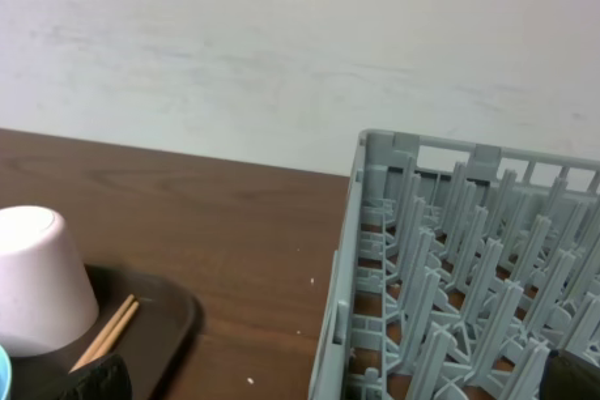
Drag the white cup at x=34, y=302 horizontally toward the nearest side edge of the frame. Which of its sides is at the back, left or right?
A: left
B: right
B
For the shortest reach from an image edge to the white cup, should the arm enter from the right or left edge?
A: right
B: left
B
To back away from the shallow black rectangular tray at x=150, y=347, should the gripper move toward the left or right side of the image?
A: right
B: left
A
